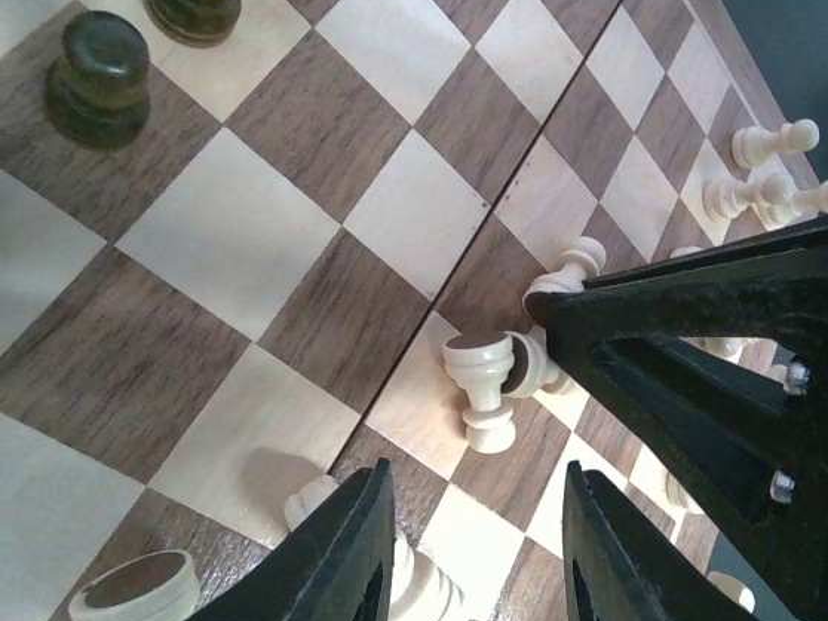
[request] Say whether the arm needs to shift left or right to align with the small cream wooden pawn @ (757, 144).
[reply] right
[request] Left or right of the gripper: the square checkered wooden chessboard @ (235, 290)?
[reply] left
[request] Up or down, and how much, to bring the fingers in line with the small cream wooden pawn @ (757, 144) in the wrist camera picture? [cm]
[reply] 2.9 centimetres up
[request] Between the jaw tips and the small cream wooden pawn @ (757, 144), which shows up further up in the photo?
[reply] the small cream wooden pawn @ (757, 144)
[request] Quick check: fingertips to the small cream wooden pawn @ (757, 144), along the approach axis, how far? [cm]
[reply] 15.0 centimetres
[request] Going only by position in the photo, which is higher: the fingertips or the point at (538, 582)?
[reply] the fingertips
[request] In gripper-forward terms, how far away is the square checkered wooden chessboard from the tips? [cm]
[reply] 2.8 centimetres
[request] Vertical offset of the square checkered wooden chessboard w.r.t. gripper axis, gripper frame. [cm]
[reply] 2.4 centimetres up
